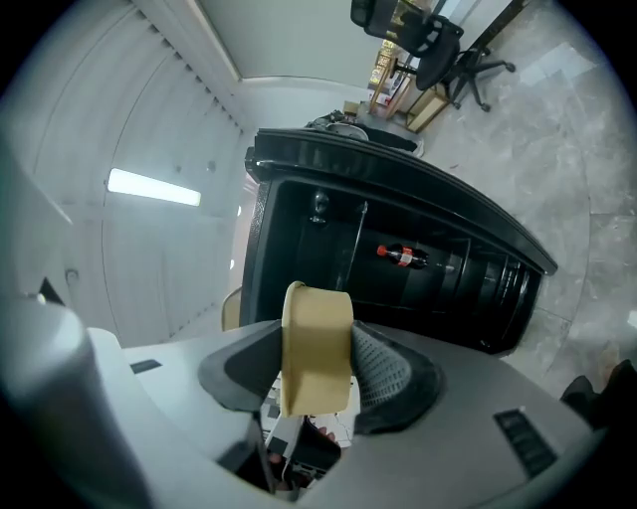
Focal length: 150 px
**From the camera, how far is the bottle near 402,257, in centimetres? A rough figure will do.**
38

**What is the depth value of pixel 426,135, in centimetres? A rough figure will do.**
120

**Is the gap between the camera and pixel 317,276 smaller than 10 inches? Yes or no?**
No

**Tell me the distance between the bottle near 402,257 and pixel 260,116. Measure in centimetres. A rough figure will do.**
317

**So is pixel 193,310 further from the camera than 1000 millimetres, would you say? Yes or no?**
Yes

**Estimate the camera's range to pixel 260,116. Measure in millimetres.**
2040

